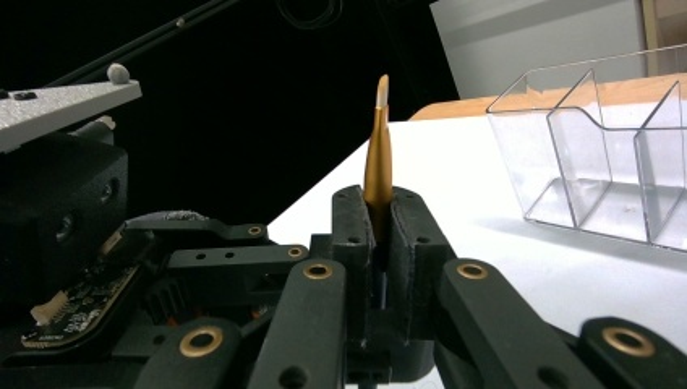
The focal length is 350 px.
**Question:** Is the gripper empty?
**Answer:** No, it is holding a slim object with a pointed tip.

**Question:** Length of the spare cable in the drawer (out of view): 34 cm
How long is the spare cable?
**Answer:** 34 cm

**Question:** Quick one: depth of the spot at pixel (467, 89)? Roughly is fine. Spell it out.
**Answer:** one thousand six hundred thirty-four millimetres

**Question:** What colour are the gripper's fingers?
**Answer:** The gripper's fingers are black.

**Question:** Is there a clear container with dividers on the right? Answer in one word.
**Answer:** Yes

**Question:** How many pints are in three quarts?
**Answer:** There are six pints in three quarts.

